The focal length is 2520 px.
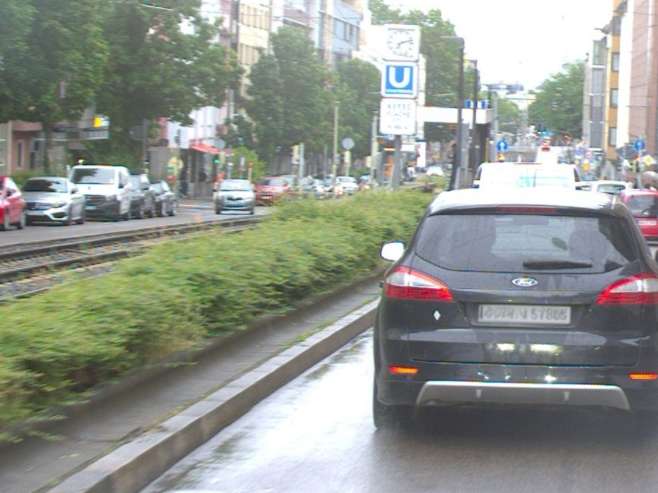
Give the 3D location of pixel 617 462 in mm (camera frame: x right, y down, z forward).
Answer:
(1511, 1123, 13134)

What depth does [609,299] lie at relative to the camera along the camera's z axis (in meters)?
13.8

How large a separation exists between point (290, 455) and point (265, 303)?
753 centimetres

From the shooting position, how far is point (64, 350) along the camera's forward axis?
13.0 m

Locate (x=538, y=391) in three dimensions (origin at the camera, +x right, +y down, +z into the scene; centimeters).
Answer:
(115, 80, 1385)

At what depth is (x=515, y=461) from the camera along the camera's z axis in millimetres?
13209

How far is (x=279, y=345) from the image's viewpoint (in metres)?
19.2

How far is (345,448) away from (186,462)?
1.03 metres

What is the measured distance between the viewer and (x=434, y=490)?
11756 mm

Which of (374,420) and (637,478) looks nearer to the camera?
(637,478)

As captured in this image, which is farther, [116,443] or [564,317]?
[564,317]

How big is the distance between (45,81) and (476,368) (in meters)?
60.6

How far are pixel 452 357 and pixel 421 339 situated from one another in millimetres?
204

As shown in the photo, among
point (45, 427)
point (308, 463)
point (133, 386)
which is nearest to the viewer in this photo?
point (45, 427)

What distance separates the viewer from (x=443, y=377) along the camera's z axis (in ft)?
45.3

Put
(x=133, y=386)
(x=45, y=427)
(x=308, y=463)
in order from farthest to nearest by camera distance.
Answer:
(x=133, y=386)
(x=308, y=463)
(x=45, y=427)

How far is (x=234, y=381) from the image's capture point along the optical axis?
15.8 metres

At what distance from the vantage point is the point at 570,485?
39.7ft

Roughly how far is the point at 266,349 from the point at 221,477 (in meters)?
6.28

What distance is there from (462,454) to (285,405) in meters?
2.64

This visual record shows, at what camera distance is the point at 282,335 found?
20128 mm

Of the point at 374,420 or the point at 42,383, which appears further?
the point at 374,420

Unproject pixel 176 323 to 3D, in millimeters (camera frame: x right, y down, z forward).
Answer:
(-962, 484, 16065)
